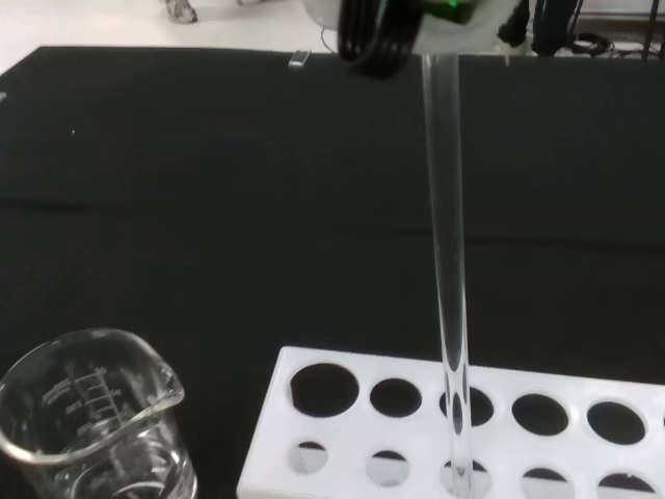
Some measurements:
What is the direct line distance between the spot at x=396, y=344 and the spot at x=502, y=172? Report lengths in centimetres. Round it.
22 centimeters.
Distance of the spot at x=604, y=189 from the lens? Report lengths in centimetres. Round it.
52 centimeters.
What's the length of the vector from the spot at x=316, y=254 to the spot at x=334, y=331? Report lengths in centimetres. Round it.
8 centimeters.
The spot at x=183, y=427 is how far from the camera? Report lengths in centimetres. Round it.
36 centimeters.
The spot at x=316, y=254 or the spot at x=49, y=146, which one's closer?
The spot at x=316, y=254.
